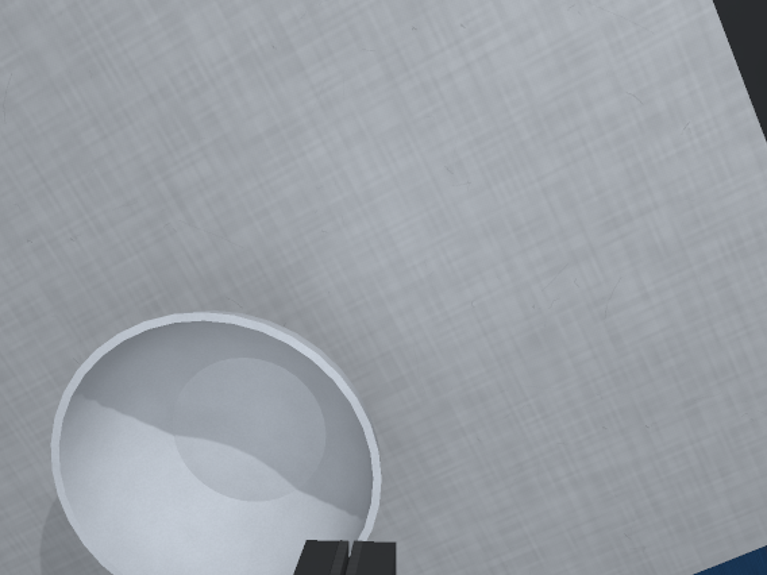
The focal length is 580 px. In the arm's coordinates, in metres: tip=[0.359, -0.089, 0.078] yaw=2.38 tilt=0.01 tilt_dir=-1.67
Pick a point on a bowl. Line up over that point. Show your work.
Bowl: at (212, 459)
Where the gripper would land: (395, 392)
Error right in the image ≈ -0.078 m
Error up in the image ≈ -0.030 m
Image right, in the arm's axes = (cos(yaw), sin(yaw)) = (cos(2.38), sin(2.38)) = (-0.724, 0.690)
Image up, in the arm's axes = (-sin(yaw), cos(yaw)) = (-0.690, -0.724)
Move = error right × image right + error up × image up = -0.078 × (-0.724, 0.690) + (-0.030) × (-0.690, -0.724) = (0.077, -0.032) m
Target = tip + move = (0.359, -0.089) + (0.077, -0.032) = (0.436, -0.121) m
Distance to move = √(0.077² + (-0.032)²) = 0.083 m
Already lined up (within 0.02 m)? 0.083 ≥ 0.02, so no
